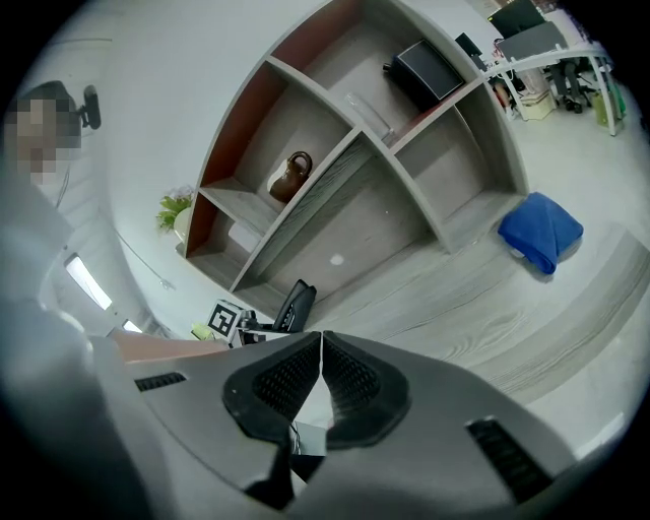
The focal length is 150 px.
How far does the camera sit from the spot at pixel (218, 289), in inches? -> About 34.2 inches
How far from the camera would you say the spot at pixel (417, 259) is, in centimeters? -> About 39.2 centimeters
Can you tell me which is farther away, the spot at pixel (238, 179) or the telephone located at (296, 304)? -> The spot at pixel (238, 179)
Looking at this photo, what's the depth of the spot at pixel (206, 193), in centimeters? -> About 29.6 centimeters
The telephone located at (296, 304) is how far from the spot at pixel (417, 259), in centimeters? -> About 34.3 centimeters
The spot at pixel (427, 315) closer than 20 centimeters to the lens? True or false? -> False
